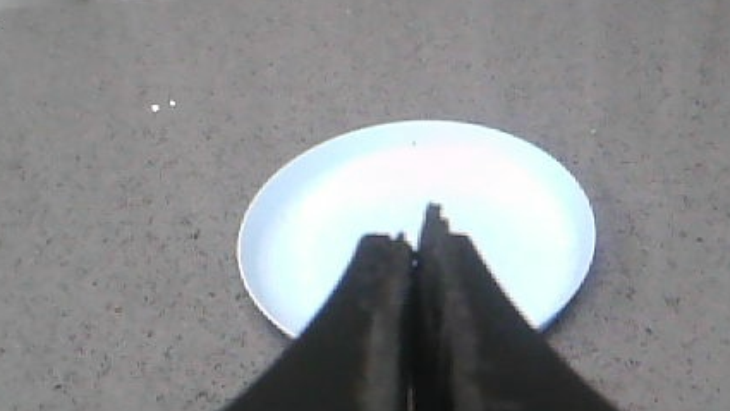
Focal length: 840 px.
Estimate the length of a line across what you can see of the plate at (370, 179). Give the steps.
Physical size ~ 18.8 cm
Opposite edges: (238, 231), (594, 221)
Apparent size = sqrt((594 - 238)**2 + (231 - 221)**2) = 356 px
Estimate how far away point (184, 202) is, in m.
0.503
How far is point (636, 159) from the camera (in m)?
0.511
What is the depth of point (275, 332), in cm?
41.3
